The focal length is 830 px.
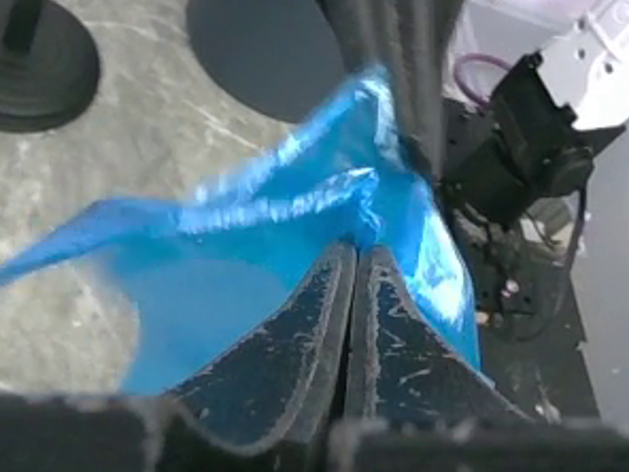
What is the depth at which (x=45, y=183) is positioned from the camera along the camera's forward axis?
0.51 meters

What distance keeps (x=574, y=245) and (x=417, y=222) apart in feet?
1.76

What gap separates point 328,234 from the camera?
0.485ft

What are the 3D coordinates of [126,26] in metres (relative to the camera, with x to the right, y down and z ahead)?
(-0.134, -0.151, 0.602)

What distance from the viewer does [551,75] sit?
54.2 cm

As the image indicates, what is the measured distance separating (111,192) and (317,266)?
41.7cm

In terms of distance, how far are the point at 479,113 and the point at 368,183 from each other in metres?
0.59

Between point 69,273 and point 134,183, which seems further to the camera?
point 134,183

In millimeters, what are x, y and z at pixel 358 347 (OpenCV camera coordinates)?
(5, 13, 98)

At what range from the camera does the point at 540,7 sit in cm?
87.6

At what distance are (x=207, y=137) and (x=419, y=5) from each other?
0.46 metres

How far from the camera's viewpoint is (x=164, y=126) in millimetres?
570

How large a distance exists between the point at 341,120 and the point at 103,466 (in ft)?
0.36

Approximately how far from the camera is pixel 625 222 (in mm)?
751

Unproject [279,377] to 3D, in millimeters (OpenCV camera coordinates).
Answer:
(-3, 14, 89)

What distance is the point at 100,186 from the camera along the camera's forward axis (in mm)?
525

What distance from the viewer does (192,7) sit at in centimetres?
61.5

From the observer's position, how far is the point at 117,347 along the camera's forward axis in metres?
0.48

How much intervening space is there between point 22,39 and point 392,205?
1.427 ft
